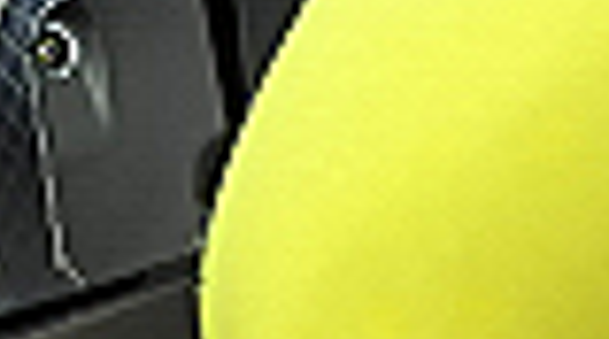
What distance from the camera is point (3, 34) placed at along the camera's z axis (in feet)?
3.58

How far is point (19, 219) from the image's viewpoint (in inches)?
44.85

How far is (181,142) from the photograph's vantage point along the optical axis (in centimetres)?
57.0

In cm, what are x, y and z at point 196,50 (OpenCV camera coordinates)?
(-9.1, -10.0, 56.1)

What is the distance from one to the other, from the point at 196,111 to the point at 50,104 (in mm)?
185

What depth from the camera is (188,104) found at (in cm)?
56.5

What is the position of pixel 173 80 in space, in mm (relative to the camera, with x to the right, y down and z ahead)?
(-113, -76, 573)

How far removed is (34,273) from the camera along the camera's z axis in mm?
1146

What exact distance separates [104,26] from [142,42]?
2.01 inches

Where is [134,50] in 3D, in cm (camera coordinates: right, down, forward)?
(-15.2, -10.7, 59.5)

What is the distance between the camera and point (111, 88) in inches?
24.09

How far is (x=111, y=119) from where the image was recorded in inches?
24.18

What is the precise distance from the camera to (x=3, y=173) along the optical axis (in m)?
1.14

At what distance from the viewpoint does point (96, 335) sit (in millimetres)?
209
